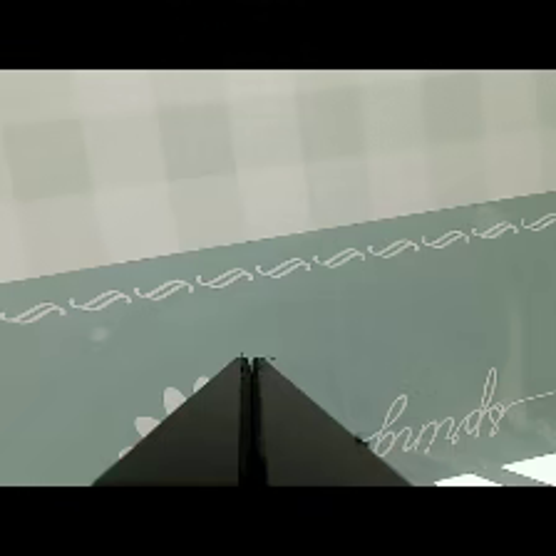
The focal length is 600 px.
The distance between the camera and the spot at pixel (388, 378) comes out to 37.4 centimeters.
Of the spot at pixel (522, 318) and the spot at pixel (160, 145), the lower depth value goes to the spot at pixel (160, 145).
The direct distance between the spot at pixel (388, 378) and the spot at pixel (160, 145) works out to 19.7 centimeters.
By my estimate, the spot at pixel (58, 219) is 31.7 centimeters from the camera.
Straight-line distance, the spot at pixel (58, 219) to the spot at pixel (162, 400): 11.6 centimeters.
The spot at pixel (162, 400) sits 34.1 centimeters from the camera.
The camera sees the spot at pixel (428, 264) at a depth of 37.2 centimeters.
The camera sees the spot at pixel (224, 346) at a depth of 34.7 centimeters.
